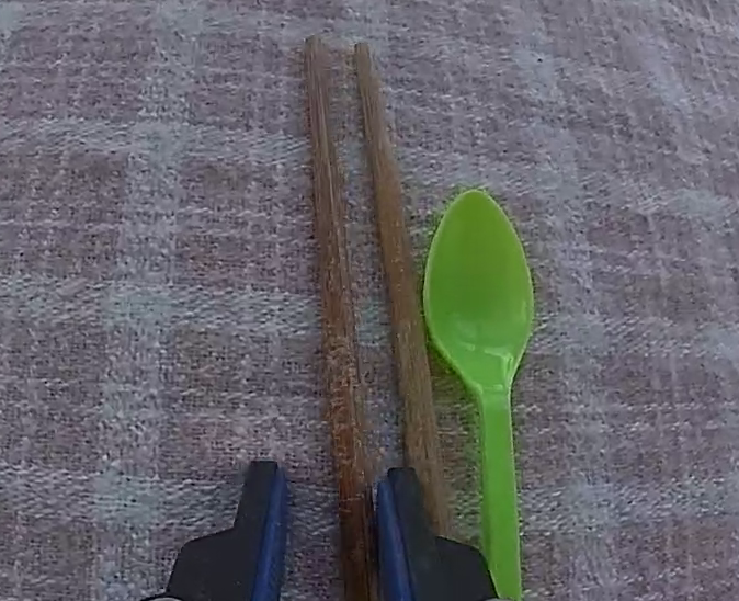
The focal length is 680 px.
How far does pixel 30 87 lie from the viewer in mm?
142

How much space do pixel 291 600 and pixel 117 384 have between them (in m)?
0.05

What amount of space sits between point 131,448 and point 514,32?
149 mm

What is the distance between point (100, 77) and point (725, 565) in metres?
0.19

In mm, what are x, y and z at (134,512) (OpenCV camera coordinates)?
(-44, 40, 117)

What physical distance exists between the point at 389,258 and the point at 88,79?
0.08 meters

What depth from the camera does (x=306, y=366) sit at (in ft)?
0.44

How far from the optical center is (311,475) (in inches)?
5.03

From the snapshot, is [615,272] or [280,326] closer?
[280,326]

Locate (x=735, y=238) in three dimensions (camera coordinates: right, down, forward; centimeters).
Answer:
(10.6, -1.8, 17.5)

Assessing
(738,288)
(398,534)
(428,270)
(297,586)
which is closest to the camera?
(398,534)

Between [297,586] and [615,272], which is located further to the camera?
[615,272]

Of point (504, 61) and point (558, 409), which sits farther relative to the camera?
point (504, 61)

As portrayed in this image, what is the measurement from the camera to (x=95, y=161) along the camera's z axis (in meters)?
0.14

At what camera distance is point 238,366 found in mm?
132

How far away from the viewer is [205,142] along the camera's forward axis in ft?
0.48

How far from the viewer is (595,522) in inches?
5.41

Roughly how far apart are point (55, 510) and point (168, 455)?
0.03 meters

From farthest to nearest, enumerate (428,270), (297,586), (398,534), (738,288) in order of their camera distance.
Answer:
(738,288) > (428,270) > (297,586) > (398,534)

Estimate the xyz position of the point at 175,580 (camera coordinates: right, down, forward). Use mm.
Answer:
(-27, 40, 88)

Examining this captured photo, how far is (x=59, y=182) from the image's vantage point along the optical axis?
5.34 inches

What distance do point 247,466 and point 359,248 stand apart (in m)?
0.05

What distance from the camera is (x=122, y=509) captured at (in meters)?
0.12
